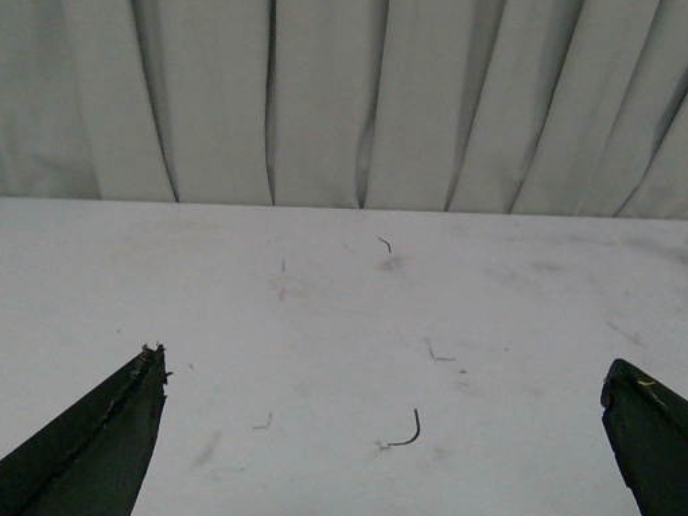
Operator: How far off is the spot at (484, 439) from whoever took this picture? A rough figure will do.
Robot: 41 cm.
Operator: Taking 90 cm as the threshold, is the spot at (66, 346) beyond it from the camera? True or false?
Robot: False.
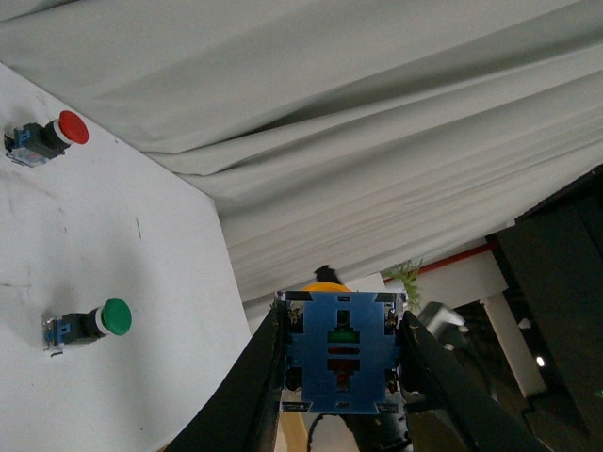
Operator: How far off is the spot at (324, 340) from whoever took this picture? A rough figure will do.
Robot: 9 cm.
Operator: Taking 200 cm as the threshold, is the spot at (234, 185) beyond it from the camera? True or false?
Robot: False.
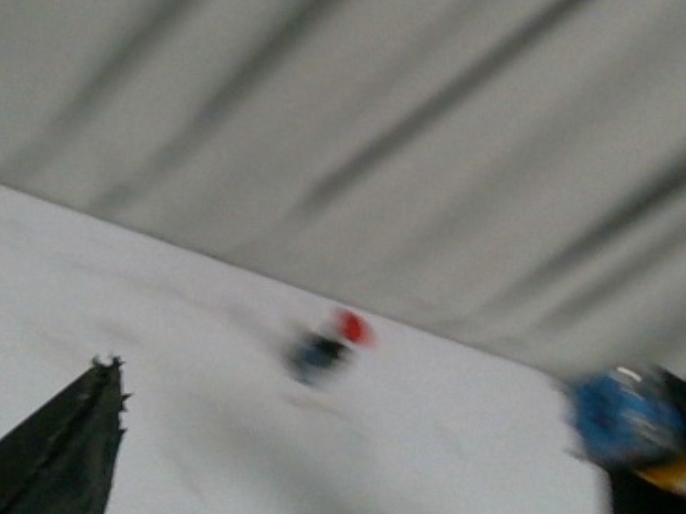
Operator: How far off is the spot at (42, 497) from whoever took this picture? A rough figure will do.
Robot: 8 cm.
Operator: Taking 3.2 cm as the threshold, is the spot at (21, 509) beyond it from the camera? True or false?
Robot: True.
